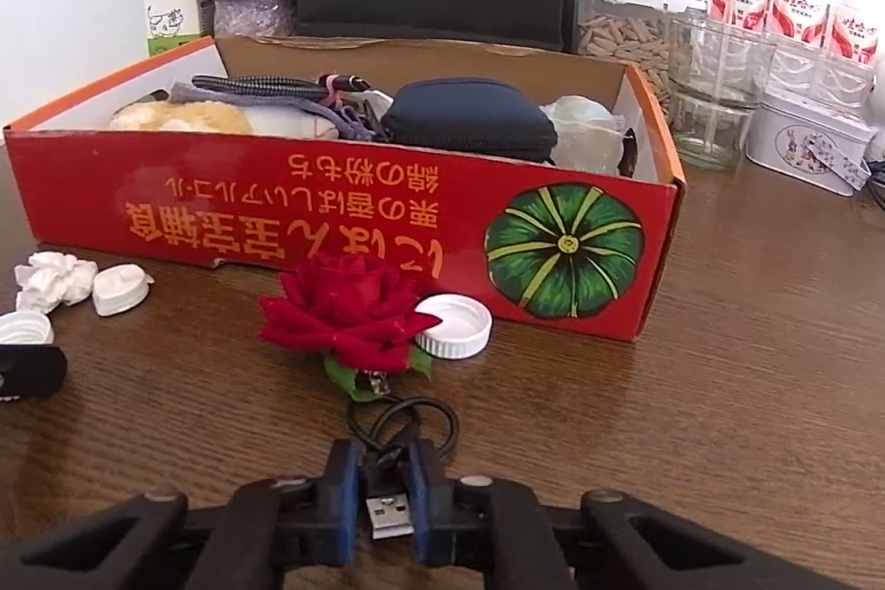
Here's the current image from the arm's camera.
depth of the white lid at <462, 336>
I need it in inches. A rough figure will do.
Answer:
9 in or so.
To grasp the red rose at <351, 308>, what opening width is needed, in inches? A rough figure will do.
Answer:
It's about 2 in across.
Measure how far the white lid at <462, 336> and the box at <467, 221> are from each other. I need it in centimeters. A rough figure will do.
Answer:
Approximately 4 cm.
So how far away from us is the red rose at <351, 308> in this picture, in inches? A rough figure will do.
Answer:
About 8 in from the camera.
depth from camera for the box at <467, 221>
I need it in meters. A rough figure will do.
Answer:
Roughly 0.22 m from the viewpoint.
